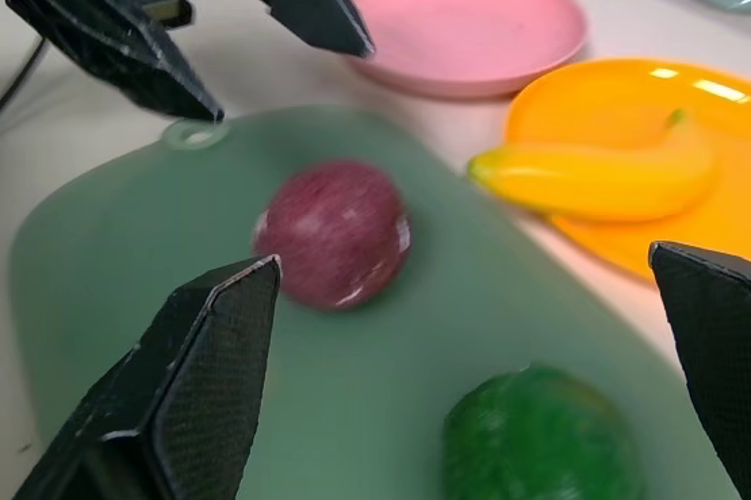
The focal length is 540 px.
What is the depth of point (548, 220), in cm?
27.2
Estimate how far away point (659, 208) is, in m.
0.262
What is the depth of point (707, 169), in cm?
26.8
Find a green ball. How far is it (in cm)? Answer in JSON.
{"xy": [541, 481], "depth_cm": 13.0}
